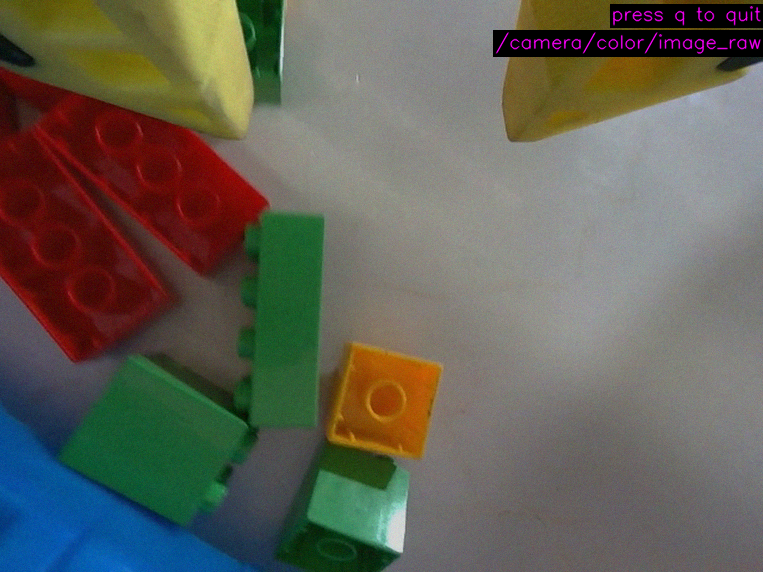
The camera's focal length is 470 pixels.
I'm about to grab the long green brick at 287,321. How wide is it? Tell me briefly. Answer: Somewhere near 19 millimetres.
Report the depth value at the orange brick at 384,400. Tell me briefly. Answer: Estimated at 154 millimetres.
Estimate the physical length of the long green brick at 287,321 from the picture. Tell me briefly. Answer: 63 millimetres or so.
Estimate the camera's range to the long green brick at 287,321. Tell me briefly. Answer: Depth: 139 millimetres.
